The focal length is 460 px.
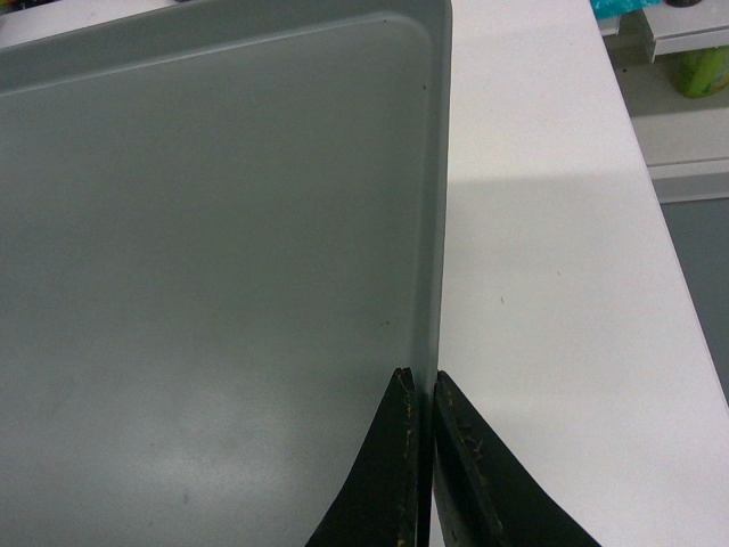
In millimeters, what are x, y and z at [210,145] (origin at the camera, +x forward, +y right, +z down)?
(167, -60, -50)

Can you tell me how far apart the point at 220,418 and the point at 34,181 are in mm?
148

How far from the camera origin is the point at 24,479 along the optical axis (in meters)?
0.13

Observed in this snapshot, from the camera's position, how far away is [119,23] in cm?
19.6

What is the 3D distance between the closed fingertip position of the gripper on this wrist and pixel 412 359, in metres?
0.007

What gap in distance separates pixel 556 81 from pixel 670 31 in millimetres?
606

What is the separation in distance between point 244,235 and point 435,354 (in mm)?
76

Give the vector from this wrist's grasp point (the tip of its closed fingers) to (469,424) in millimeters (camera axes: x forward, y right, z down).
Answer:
(-21, 8, 3)

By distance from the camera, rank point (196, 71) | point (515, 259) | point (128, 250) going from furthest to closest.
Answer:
point (515, 259) > point (196, 71) > point (128, 250)

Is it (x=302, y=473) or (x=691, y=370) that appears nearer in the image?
(x=302, y=473)

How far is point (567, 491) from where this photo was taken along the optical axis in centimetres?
20.3

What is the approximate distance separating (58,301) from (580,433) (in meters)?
0.22

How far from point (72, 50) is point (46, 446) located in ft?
0.58

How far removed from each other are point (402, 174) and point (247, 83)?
84mm

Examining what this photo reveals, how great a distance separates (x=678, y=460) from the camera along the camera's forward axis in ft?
0.66

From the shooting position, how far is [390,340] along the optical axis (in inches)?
4.48

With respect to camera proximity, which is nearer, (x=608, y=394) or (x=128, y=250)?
(x=128, y=250)

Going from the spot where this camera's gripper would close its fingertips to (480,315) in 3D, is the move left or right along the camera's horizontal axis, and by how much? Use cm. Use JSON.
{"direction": "right", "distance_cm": 5.1}

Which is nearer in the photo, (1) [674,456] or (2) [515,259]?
(1) [674,456]

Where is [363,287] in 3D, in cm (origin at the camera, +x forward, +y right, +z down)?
(12.2, -0.2, 0.2)

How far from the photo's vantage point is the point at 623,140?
295 mm

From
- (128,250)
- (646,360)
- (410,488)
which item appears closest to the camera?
(410,488)

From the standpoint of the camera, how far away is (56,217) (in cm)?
17.3

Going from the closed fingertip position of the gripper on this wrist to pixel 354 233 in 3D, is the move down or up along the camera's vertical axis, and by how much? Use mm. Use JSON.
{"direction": "up", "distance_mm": 37}

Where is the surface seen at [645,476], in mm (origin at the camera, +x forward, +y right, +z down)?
(200, 120, 87)

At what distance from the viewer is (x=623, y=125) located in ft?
0.99

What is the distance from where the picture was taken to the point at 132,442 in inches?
4.76
